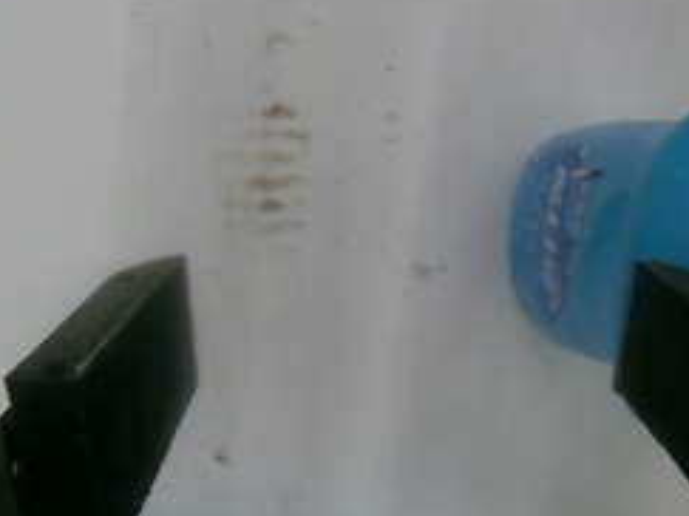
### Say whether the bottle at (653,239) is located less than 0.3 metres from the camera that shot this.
Yes

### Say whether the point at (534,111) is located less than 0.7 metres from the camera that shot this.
Yes

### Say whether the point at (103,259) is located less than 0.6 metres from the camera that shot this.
Yes

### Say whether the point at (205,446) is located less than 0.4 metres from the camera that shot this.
Yes

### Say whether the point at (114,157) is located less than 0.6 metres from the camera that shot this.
Yes

